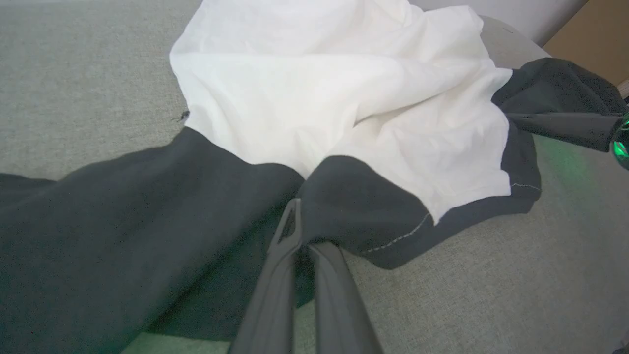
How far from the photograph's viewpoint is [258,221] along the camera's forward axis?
0.131 metres

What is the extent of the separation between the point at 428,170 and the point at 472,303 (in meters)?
0.086

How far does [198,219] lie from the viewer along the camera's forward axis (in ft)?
0.421

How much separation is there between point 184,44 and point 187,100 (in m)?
0.062

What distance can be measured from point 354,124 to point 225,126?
0.086 meters

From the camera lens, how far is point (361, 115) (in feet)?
0.547

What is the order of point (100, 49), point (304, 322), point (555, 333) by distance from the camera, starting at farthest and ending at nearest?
point (100, 49), point (555, 333), point (304, 322)

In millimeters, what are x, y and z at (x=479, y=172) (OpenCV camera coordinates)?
(126, 2, 181)

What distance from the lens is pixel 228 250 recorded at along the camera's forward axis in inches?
4.97

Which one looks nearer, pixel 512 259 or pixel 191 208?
pixel 191 208

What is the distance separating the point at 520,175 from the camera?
0.626 ft

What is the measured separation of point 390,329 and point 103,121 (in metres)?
0.211

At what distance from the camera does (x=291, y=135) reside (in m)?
0.161

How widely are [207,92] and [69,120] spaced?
0.283 ft

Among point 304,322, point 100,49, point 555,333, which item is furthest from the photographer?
point 100,49

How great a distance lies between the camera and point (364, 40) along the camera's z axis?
24.7 cm

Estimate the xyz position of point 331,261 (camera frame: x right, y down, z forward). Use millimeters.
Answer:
(5, 28, 73)

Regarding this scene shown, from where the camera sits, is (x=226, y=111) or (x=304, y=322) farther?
(x=226, y=111)

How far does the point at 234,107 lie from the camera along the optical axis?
0.166 m

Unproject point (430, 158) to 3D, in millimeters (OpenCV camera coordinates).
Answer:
(80, -8, 165)

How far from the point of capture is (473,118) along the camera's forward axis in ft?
0.671

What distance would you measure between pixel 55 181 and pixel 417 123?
0.754 ft
